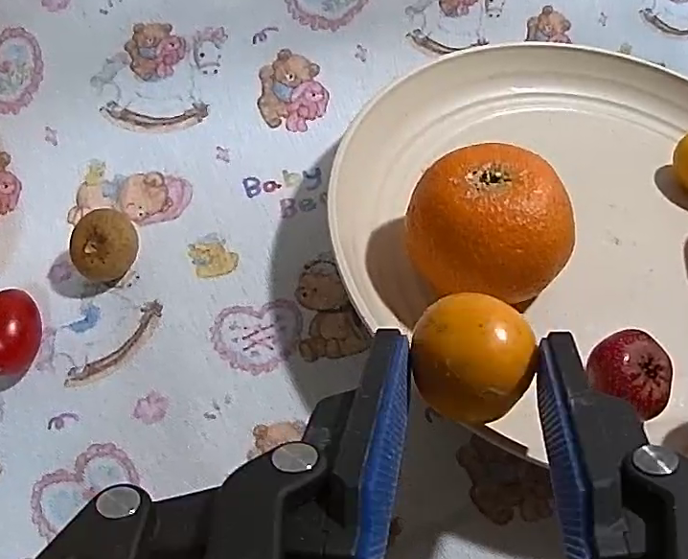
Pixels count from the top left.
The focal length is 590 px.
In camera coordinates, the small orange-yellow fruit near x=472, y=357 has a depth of 11 cm.
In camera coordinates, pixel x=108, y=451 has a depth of 16 cm.
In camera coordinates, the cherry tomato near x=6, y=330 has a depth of 16 cm.
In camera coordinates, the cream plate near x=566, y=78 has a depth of 23 cm.
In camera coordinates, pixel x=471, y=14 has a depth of 24 cm.
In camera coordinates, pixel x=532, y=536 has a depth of 14 cm.
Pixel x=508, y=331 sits 12 cm from the camera.
